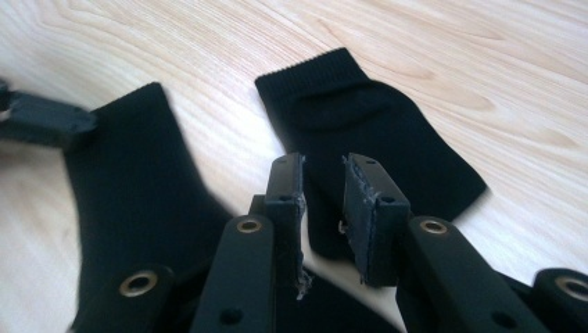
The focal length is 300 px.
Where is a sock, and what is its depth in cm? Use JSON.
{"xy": [340, 114], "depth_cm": 19.2}
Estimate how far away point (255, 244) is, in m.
0.065
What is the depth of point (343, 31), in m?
0.233
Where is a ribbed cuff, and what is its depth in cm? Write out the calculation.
Location: (332, 70)
Endpoints: (257, 85), (356, 64)
Apparent span = sqrt((356 - 257)^2 + (85 - 64)^2) = 101 px
Real span: about 7.2 cm
Distance from the camera = focal length * real span / apparent span = 300 * 7.2 / 101 = 21.4 cm
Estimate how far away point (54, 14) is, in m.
0.259
